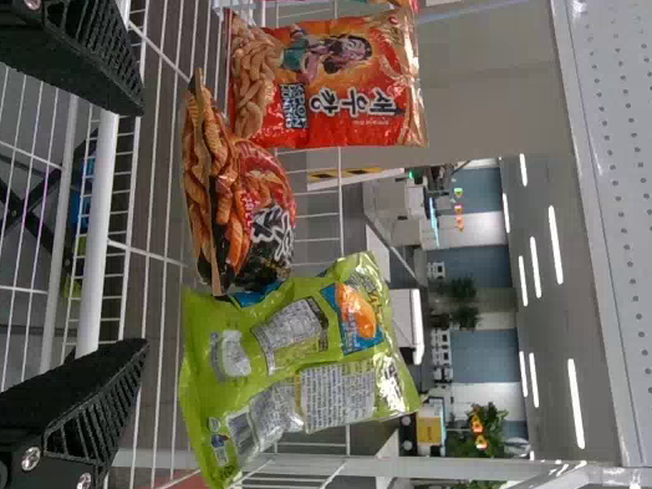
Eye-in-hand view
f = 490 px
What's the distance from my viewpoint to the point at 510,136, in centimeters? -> 197.6
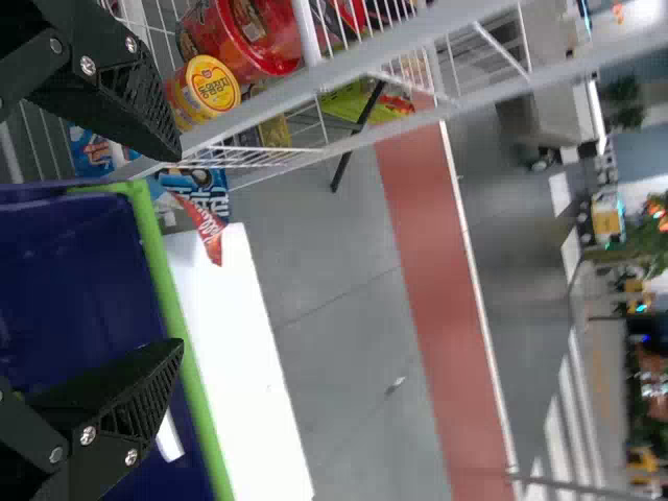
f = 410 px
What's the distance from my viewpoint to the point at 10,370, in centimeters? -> 46.1
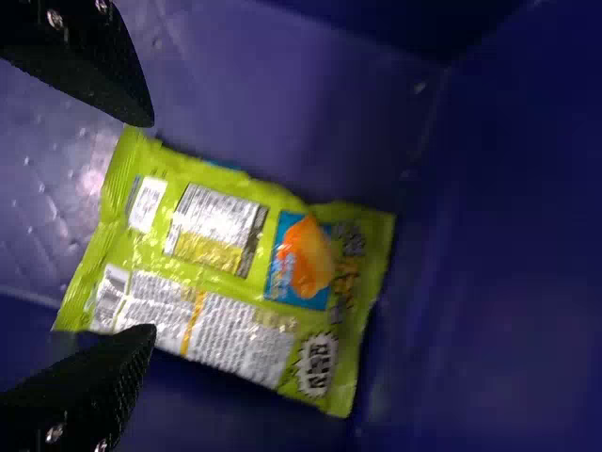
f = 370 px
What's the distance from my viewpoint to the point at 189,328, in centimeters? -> 27.4
